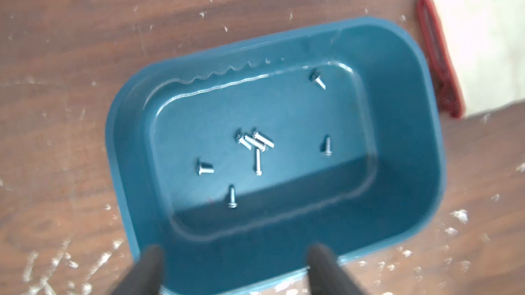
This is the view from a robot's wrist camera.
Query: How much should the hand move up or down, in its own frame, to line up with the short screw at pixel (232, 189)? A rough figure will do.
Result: 3 in down.
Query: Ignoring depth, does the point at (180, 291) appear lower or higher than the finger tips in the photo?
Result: Lower.
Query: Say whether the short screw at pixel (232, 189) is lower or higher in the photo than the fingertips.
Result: Higher.
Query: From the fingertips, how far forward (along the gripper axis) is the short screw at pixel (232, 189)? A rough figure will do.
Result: 4 in.
